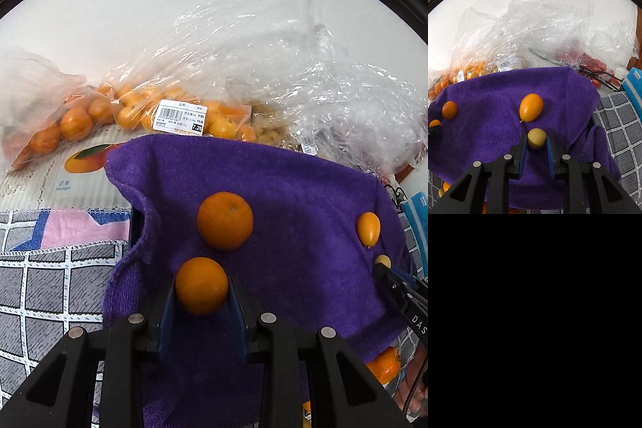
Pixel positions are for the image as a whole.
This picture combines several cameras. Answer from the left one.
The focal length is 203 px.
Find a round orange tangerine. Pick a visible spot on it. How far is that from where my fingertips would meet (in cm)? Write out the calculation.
Where the fingertips would meet: pixel (201, 281), depth ≈ 13.1 cm
Round orange tangerine: pixel (200, 284), depth ≈ 9.9 cm
Ahead = object depth - fingertip depth = 9.9 - 13.1 = -3.2 cm
Right of the fingertips ≈ 0.0 cm
Down from the fingertips ≈ -0.6 cm
Straight-line distance = √(ahead² + right² + down²) = √((-3.2)² + 0.0² + (-0.6)²) = 3.3 cm
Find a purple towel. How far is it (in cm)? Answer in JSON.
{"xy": [287, 210], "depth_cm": 18.3}
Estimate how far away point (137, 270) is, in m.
0.101
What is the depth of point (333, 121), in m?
0.180
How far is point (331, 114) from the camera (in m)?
0.176
